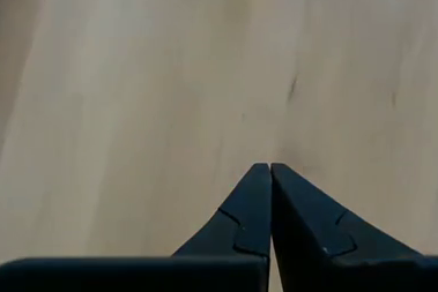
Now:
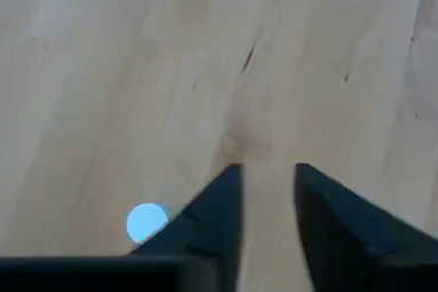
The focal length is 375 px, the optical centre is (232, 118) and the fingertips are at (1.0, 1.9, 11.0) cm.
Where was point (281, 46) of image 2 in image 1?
[323, 70]
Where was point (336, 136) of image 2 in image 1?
[388, 154]
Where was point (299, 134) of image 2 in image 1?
[351, 155]
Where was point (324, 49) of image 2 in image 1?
[367, 68]
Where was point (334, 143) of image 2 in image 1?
[387, 161]
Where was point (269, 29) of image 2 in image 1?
[308, 54]
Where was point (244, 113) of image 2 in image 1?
[294, 140]
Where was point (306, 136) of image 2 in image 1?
[358, 157]
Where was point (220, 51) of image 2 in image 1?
[262, 82]
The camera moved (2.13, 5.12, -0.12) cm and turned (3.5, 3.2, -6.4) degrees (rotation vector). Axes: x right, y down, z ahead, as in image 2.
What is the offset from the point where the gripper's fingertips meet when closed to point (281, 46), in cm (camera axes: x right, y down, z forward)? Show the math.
In image 1: (323, 70)
Lens distortion: small
With the camera's turn undone = (323, 70) rotated by (-3.5, -3.2, 6.4) degrees = (304, 103)
Shift in y = 103 - 46 = 57 px
Pixels from centre = 103 - 118 = -15 px
Depth = (focal length × move down - pixels from centre × move ahead) / shift = (375 × 5.12 - (-15) × (-0.12)) / 57 = (1920 - 1.8) / 57 = 1918.2 / 57 = 33.7 cm
Right of the camera = (x - centre x) × depth / focal length = (281 - 232) × 33.7 / 375 = 4.4 cm
Down from the camera = (y - centre y) × depth / focal length = (46 - 118) × 33.7 / 375 = -6.5 cm
Offset = (right, down, depth) - fingertips = (4.4, -6.5, 33.7) - (1.0, 1.9, 11.0) = (3.4, -8.4, 22.7) cm
If I closed now, would that point be between the fingertips? no
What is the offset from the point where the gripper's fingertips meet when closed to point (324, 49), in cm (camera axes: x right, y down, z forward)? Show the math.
In image 1: (367, 68)
Lens distortion: small
With the camera's turn undone = (367, 68) rotated by (-3.5, -3.2, 6.4) degrees = (347, 106)
Shift in y = 106 - 49 = 57 px
Pixels from centre = 106 - 118 = -12 px
Depth = (focal length × move down - pixels from centre × move ahead) / shift = (375 × 5.12 - (-12) × (-0.12)) / 57 = (1920 - 1.44) / 57 = 1918.56 / 57 = 33.7 cm
Right of the camera = (x - centre x) × depth / focal length = (324 - 232) × 33.7 / 375 = 8.3 cm
Down from the camera = (y - centre y) × depth / focal length = (49 - 118) × 33.7 / 375 = -6.2 cm
Offset = (right, down, depth) - fingertips = (8.3, -6.2, 33.7) - (1.0, 1.9, 11.0) = (7.3, -8.1, 22.7) cm
If I closed now, would that point be between the fingertips? no
